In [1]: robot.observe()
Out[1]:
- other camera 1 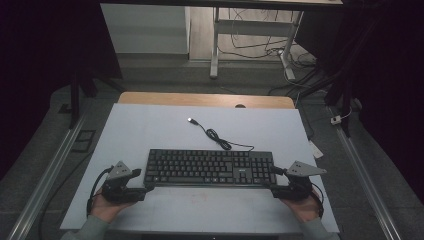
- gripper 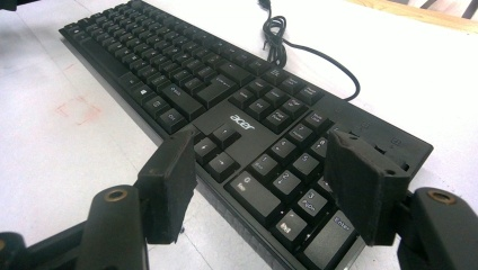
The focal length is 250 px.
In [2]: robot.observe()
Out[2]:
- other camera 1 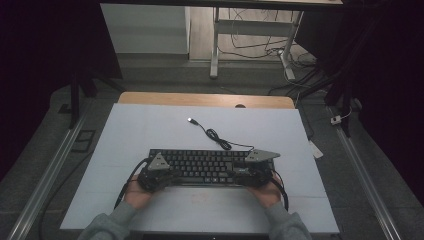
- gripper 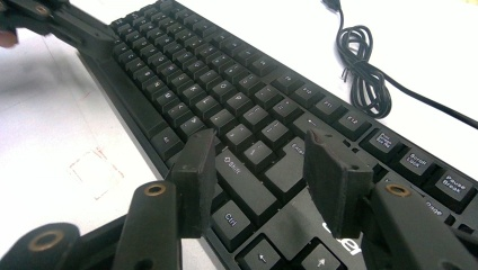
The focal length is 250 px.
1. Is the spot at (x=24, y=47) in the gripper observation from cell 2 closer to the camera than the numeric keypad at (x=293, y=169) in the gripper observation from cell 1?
No
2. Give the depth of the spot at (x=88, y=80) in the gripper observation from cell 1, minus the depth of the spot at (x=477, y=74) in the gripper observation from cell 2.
69mm
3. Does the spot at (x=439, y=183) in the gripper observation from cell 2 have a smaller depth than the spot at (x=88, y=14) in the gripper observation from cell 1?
Yes
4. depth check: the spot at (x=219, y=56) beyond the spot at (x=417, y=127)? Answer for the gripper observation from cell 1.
Yes
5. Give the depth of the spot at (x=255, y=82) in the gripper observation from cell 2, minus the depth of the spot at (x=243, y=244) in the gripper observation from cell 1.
38mm
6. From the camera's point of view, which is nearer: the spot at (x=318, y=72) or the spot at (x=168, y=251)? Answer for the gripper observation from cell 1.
The spot at (x=168, y=251)
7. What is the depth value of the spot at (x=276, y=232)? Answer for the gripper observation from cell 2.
125mm
